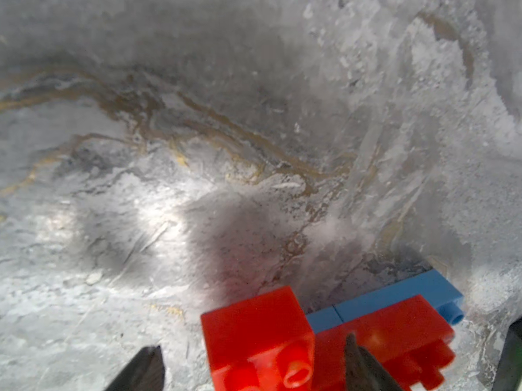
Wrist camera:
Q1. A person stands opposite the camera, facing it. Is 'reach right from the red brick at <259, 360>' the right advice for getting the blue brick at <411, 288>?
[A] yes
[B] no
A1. [B]

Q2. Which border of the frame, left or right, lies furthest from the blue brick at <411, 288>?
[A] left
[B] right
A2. [A]

